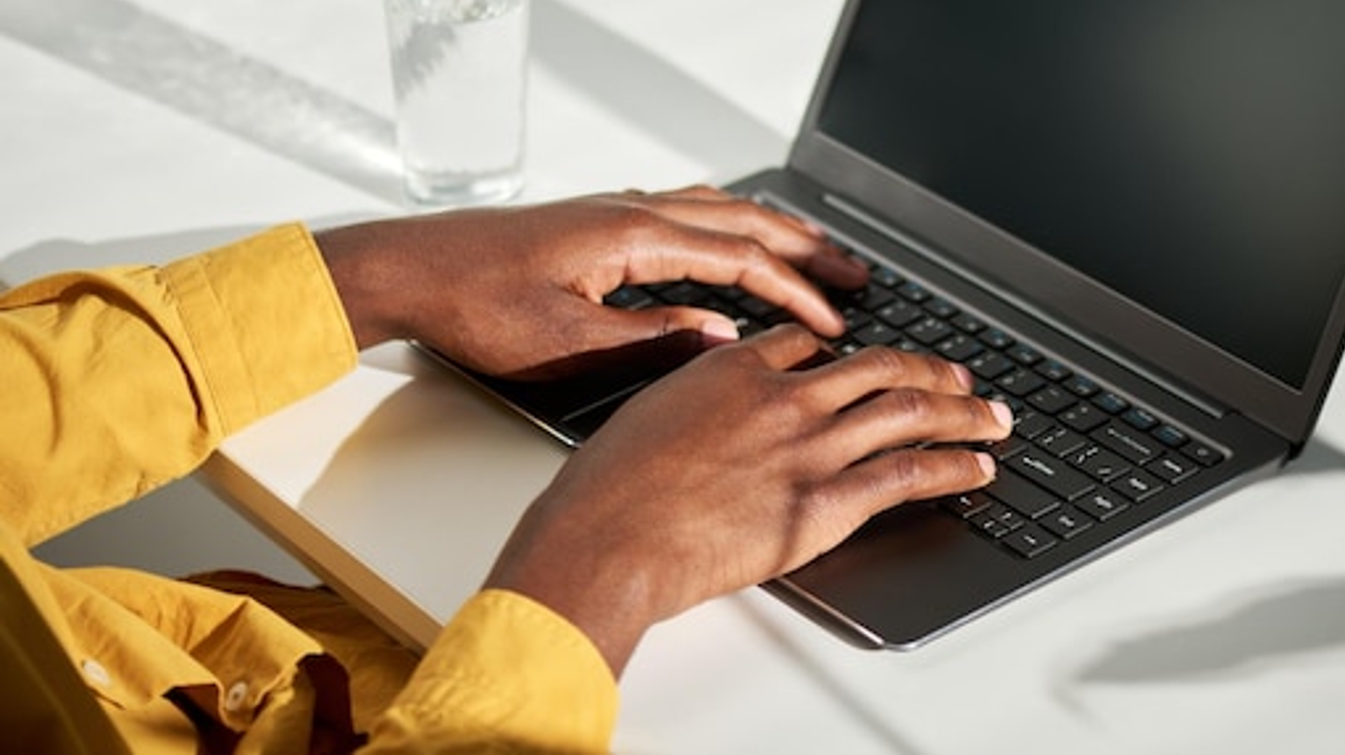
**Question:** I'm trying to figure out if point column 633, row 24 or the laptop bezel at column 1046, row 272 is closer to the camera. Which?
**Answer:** the laptop bezel at column 1046, row 272

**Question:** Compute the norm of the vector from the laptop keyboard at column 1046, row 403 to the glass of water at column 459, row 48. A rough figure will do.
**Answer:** around 1 ft

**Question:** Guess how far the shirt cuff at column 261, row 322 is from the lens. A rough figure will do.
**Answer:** around 5 ft

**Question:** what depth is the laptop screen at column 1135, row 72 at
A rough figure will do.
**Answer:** around 5 ft

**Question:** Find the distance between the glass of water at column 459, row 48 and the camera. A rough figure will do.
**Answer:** around 5 ft

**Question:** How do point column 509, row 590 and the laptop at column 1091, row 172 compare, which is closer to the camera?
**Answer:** point column 509, row 590

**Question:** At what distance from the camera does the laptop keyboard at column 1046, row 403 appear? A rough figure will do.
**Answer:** around 5 ft

